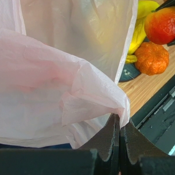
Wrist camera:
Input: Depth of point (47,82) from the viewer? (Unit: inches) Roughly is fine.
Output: 6
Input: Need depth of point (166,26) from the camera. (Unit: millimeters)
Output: 305
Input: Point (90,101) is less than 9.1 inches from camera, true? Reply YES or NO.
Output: YES
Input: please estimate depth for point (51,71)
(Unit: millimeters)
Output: 154
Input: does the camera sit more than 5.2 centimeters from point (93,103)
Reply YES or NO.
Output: YES
